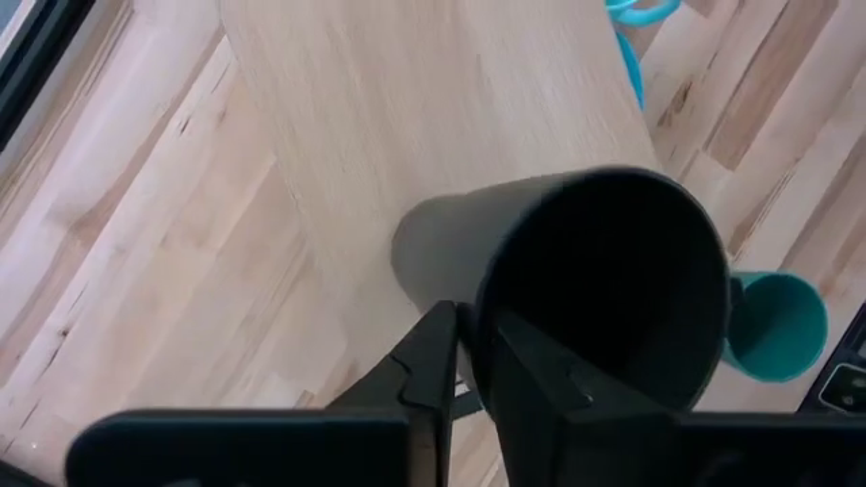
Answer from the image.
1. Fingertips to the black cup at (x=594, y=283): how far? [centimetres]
Approx. 5.3 cm.
